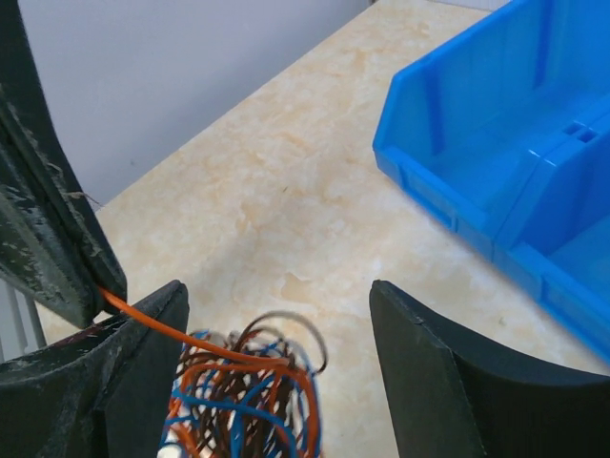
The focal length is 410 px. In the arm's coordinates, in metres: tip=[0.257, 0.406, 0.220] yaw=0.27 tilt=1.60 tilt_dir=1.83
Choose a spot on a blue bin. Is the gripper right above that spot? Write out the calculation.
Blue bin: at (596, 54)
Going straight down, the gripper lands at: (372, 442)
Gap right in the picture ≈ 0.263 m
Gap up in the picture ≈ 0.295 m
Picture right, in the arm's axes = (cos(yaw), sin(yaw)) = (cos(0.27), sin(0.27)) = (0.964, 0.267)
Picture up, in the arm's axes = (-sin(yaw), cos(yaw)) = (-0.267, 0.964)
Move = gap right × picture right + gap up × picture up = 0.263 × (0.964, 0.267) + 0.295 × (-0.267, 0.964) = (0.175, 0.355) m
Goal = tip + move = (0.257, 0.406) + (0.175, 0.355) = (0.432, 0.761) m
Length of the move = √(0.175² + 0.355²) = 0.396 m
Lined up (within 0.02 m)? 0.396 ≥ 0.02, so no
